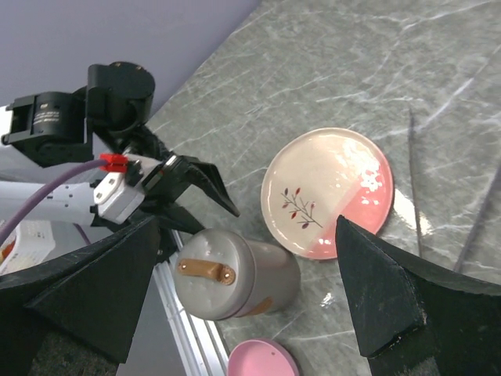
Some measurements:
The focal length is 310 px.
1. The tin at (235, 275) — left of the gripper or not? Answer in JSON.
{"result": true}
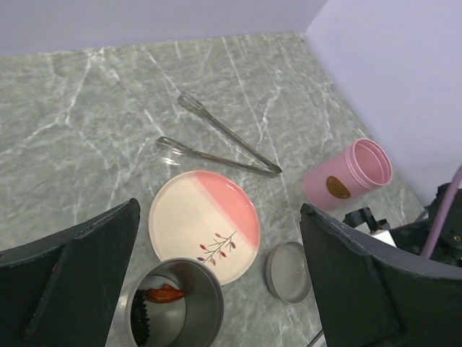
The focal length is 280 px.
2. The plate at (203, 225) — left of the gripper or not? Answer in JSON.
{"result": true}
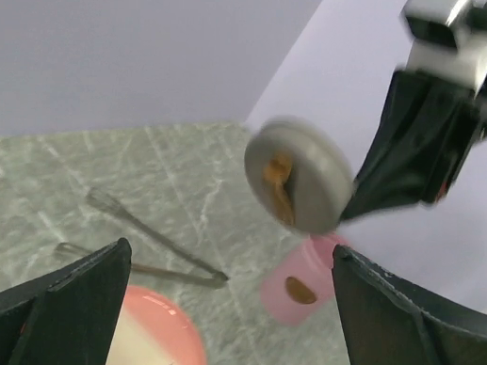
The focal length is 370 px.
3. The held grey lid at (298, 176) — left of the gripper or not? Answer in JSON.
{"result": false}
